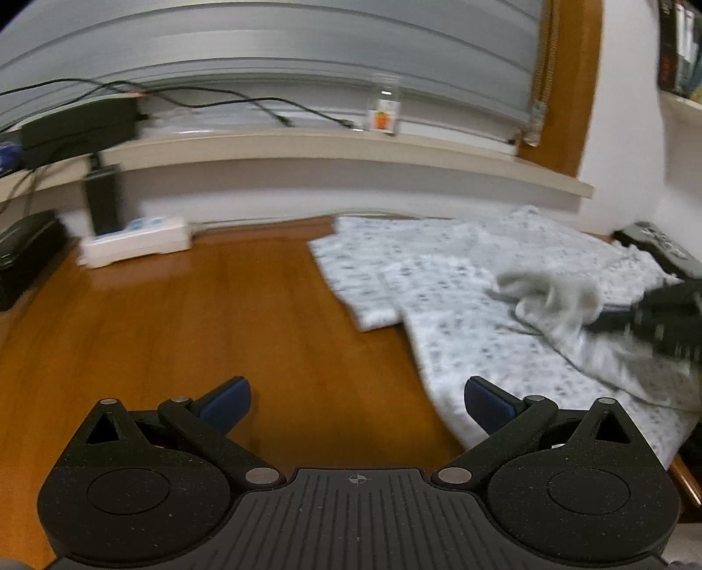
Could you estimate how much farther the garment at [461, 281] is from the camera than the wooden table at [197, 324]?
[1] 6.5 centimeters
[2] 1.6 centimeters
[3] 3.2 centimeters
1

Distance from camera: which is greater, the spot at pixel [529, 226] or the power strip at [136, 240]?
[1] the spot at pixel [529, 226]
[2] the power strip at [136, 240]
1

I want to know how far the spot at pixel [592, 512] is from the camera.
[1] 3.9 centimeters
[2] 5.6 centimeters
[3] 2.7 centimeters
1

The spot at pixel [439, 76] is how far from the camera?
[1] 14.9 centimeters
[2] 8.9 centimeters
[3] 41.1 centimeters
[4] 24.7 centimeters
3

